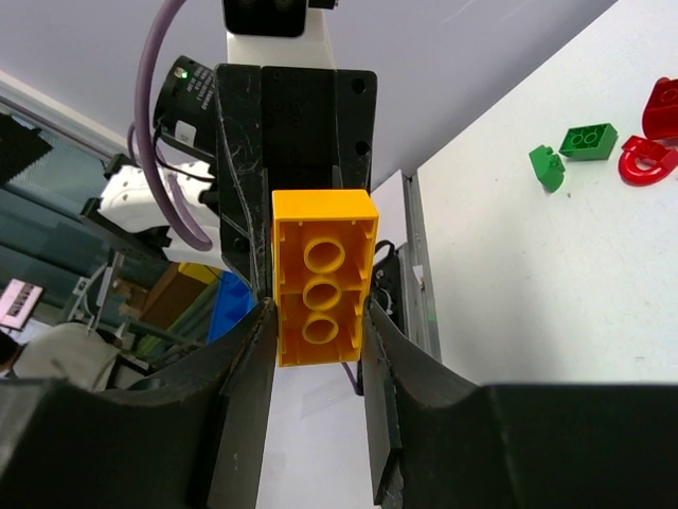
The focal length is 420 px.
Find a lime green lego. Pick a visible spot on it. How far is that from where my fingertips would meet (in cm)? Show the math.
Where the fingertips would meet: at (321, 307), depth ≈ 14.9 cm
Lime green lego: at (589, 142), depth ≈ 44.9 cm
Forward = object depth - fingertip depth = 44.9 - 14.9 = 30.0 cm
Right of the fingertips ≈ 28.0 cm
Down from the fingertips ≈ -14.6 cm
Distance = √(forward² + right² + down²) = √(30.0² + 28.0² + (-14.6)²) = 43.6 cm
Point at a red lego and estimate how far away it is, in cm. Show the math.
Pixel: (660, 116)
Opposite edges: (659, 80), (659, 138)
Span in pixels = 138 - 80 = 58 px
Real span ≈ 5.6 cm
Distance from the camera = focal length × real span / span in pixels = 420 × 5.6 / 58 = 40.6 cm
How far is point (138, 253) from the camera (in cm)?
52.1
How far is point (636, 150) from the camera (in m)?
0.406
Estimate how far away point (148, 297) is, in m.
4.899
